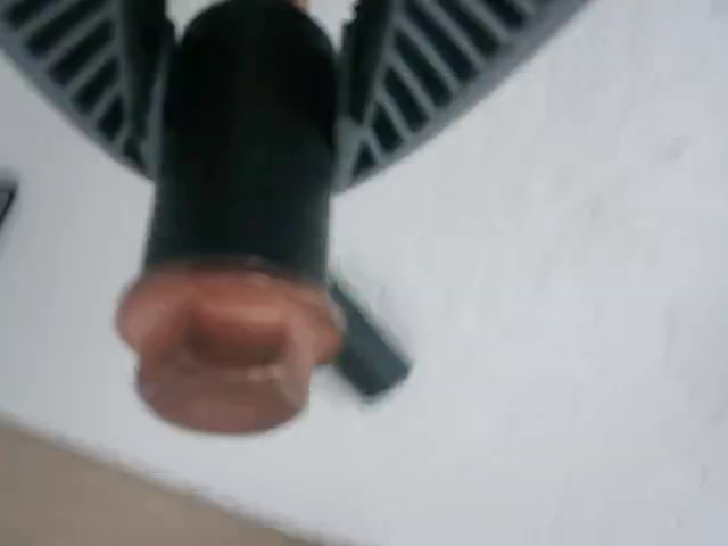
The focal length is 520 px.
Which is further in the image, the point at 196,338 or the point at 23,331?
the point at 23,331

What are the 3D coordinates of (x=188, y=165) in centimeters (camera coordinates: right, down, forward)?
(-3.4, -2.0, 10.5)

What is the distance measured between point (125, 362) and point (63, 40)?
8.45 inches

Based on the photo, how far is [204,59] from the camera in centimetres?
11.6

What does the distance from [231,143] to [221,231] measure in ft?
0.070

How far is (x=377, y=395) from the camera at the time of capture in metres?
0.256

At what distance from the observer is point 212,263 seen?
91 millimetres

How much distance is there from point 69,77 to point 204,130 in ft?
0.089

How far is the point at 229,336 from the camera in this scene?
0.305 ft

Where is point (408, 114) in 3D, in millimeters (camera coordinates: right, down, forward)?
(11, -32, 108)

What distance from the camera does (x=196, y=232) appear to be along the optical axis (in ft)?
0.312

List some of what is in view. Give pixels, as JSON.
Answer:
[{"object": "loose black sleeve", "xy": [371, 340]}]

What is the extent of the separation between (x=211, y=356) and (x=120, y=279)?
0.234 meters

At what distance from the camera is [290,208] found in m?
0.101

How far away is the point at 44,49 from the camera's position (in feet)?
0.319

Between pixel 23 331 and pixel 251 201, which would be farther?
pixel 23 331

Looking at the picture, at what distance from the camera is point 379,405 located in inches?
10.41
